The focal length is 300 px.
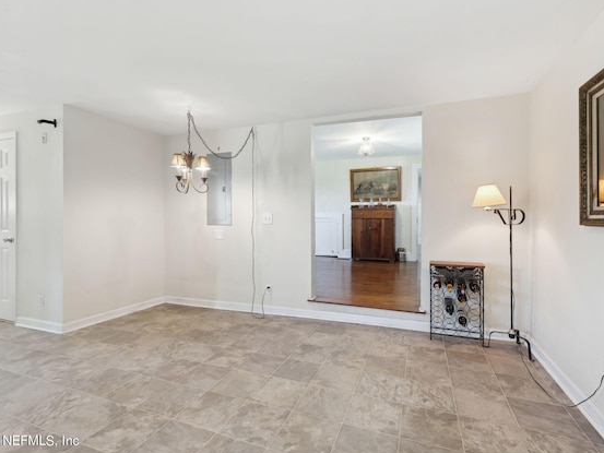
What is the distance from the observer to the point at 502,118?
115 inches

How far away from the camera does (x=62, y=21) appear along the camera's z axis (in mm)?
1867

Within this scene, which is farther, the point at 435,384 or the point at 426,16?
the point at 435,384

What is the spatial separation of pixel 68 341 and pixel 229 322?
158 centimetres

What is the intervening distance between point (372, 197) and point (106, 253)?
17.7 feet

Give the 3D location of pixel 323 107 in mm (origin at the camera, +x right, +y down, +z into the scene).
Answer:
(242, -1299, 3298)

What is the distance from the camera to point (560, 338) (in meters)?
2.20

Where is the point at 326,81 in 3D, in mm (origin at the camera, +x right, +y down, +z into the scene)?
(214, -1274, 2652)

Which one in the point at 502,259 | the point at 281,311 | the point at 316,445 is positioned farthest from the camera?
the point at 281,311

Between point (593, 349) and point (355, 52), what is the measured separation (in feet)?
8.08

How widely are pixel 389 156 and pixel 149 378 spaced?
6.14 m

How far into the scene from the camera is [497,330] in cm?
296

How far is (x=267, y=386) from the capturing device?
2194mm

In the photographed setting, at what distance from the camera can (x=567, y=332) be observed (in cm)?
210

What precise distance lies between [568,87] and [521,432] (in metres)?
2.29

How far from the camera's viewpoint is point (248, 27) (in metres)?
1.91

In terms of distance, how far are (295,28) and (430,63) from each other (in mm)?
1129

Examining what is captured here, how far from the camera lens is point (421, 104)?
3175 mm

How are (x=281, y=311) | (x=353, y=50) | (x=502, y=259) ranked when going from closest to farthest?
1. (x=353, y=50)
2. (x=502, y=259)
3. (x=281, y=311)

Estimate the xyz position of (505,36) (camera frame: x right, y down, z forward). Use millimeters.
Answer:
(1340, -1251, 1968)

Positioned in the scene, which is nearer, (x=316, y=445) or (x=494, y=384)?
(x=316, y=445)

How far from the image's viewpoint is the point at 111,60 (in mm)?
2328
